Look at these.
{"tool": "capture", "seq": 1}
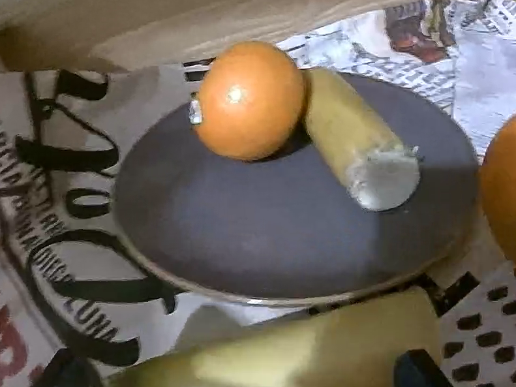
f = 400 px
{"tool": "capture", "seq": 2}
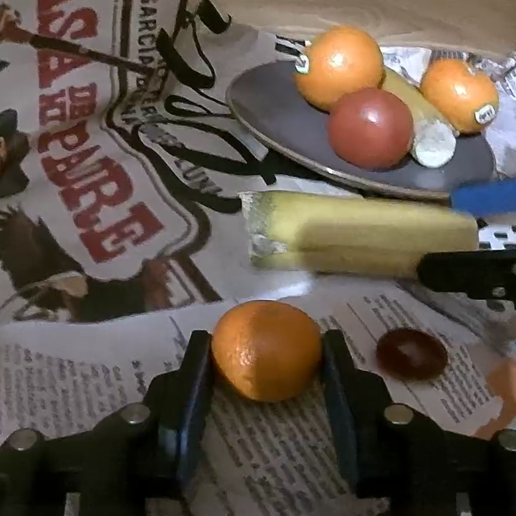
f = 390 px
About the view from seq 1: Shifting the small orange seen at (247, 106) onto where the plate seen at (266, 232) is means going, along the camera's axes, 0.8 cm right, 6.2 cm down and 0.2 cm forward.
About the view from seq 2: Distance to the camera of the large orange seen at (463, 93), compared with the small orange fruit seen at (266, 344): farther.
